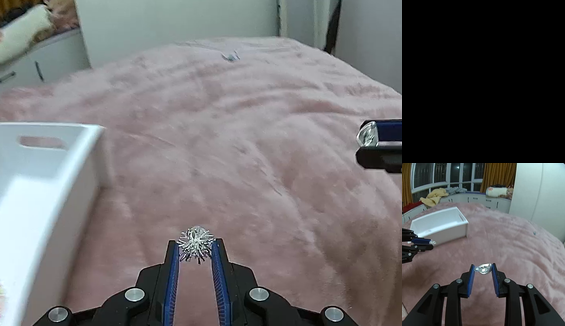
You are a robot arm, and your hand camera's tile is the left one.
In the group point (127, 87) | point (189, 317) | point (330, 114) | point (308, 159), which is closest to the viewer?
point (189, 317)

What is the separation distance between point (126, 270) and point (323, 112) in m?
0.43

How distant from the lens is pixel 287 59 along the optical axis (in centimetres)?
63.9

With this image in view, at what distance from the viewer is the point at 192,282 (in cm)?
22.5

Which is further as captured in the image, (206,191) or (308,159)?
(308,159)

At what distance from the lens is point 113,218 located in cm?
28.1

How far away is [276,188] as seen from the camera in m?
0.31

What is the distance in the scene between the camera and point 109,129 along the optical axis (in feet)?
1.37

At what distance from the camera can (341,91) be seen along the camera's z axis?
0.50 meters

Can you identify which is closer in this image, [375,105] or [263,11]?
[375,105]

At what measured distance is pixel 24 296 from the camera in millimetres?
116

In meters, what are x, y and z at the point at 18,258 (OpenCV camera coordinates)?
(-0.216, 0.108, 0.218)

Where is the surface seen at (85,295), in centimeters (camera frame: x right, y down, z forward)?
(-11.4, 13.0, 20.1)

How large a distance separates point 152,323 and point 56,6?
1.67 metres

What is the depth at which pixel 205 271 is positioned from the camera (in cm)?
23.3

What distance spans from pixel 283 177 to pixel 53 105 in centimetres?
50.8

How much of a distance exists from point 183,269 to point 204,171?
0.466ft

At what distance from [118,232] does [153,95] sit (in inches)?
12.57

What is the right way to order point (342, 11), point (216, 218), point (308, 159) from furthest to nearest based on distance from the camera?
1. point (342, 11)
2. point (308, 159)
3. point (216, 218)

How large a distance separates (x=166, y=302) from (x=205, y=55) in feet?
2.16

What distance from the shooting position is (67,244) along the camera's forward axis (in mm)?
216

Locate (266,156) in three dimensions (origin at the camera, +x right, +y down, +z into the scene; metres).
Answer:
(0.097, -0.010, 0.359)
